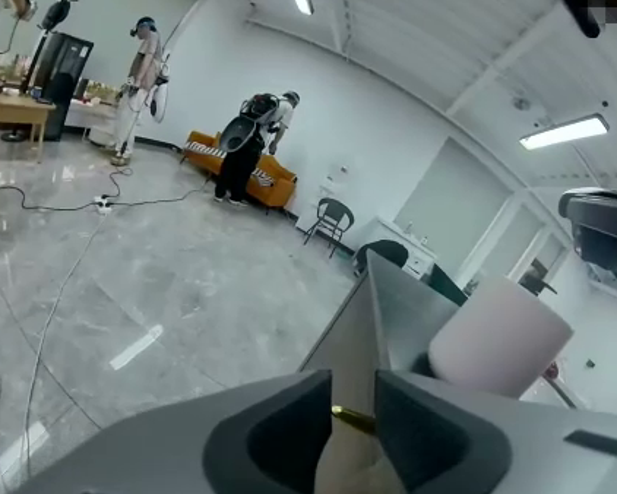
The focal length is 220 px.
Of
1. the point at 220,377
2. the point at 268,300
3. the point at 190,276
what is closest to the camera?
the point at 220,377

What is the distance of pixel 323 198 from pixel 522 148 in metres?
2.986

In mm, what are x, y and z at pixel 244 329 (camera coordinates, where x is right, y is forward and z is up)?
(-343, 1114, -426)

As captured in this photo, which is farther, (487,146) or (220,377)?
(487,146)

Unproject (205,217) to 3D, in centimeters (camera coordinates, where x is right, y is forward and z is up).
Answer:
(-98.2, 207.5, 29.0)

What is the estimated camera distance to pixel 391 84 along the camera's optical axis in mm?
2858

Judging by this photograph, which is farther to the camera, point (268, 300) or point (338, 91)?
point (338, 91)

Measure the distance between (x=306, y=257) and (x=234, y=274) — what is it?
103.9cm

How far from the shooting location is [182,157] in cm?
359.5

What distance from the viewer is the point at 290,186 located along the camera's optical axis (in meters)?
3.342

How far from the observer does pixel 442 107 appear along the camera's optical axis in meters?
2.585

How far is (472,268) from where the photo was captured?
314.2 centimetres

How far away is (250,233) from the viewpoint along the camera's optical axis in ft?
7.544

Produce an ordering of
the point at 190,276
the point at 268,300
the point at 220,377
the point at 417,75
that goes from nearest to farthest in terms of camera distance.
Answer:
the point at 220,377 < the point at 190,276 < the point at 268,300 < the point at 417,75

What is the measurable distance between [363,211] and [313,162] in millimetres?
1085

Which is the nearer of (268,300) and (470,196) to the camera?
(268,300)

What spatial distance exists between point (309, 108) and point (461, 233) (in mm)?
3208

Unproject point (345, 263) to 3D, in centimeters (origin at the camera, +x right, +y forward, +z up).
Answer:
(50.6, 297.7, -22.9)

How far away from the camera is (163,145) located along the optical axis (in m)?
3.445

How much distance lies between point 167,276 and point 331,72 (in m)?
3.630

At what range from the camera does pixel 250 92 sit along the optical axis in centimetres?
336.2

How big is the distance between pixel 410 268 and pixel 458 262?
1.180 m

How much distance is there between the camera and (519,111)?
1645mm
